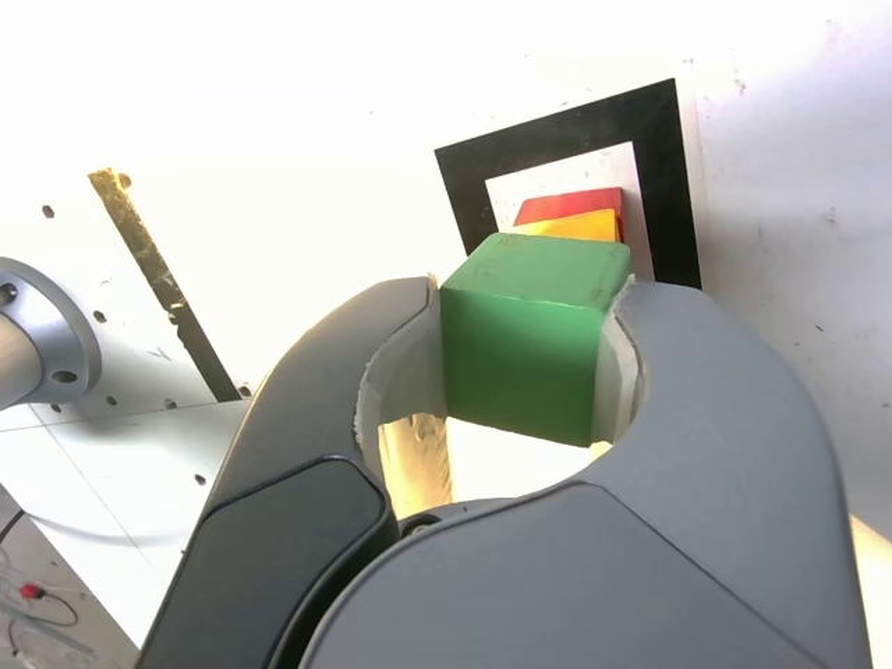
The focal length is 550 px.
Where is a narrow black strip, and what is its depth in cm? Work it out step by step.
Pixel: (119, 205)
Endpoints: (99, 172), (230, 401)
Apparent size = √((230 - 99)² + (401 - 172)²) = 264 px
True size ≈ 14.8 cm
Depth = focal length · true size / apparent size = 550 · 14.8 / 264 = 30.8 cm
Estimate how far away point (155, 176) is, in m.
0.279
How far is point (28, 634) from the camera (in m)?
2.228
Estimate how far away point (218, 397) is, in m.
0.346
